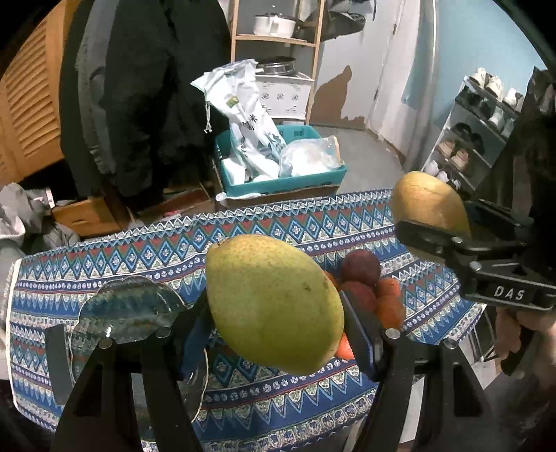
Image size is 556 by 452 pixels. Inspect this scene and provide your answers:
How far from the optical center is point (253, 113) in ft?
1.816

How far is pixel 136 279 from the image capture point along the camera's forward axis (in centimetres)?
26.1

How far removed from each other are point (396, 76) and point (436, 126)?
573 mm

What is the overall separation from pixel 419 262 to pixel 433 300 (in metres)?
0.094

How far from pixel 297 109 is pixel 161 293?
2.358 ft

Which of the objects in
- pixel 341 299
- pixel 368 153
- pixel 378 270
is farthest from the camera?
pixel 368 153

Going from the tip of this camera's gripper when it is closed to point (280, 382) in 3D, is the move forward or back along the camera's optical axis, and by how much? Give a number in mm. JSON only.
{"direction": "forward", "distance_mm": 102}

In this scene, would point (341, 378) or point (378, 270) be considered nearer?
point (341, 378)

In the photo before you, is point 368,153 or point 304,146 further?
point 368,153

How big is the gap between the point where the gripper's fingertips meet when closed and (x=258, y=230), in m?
0.260

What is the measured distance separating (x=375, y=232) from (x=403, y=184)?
0.322 meters

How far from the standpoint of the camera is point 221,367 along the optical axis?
229 millimetres

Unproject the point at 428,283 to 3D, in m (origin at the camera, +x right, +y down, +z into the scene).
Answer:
(0.330, 0.105, 0.368)

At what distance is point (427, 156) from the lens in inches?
44.73

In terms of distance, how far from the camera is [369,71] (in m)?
1.229

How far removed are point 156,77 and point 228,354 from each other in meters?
0.558

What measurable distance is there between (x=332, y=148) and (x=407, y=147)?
53.29 inches

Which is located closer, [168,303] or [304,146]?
[168,303]

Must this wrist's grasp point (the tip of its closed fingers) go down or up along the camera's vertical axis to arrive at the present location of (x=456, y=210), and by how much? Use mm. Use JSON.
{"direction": "up", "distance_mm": 52}

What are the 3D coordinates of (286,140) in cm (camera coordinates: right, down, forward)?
(3.5, -33.0, 70.3)

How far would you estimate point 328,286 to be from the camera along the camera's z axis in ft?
0.302

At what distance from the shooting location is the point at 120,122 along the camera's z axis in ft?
1.078

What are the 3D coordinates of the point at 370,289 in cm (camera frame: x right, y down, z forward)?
(14.6, 8.5, 30.2)

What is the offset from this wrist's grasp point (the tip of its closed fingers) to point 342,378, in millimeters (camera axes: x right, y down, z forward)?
(94, 172, 115)

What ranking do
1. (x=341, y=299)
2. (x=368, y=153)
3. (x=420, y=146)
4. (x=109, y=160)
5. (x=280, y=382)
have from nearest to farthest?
(x=341, y=299), (x=280, y=382), (x=109, y=160), (x=420, y=146), (x=368, y=153)

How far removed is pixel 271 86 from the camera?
582mm

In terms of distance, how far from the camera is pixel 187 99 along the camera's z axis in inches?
16.64
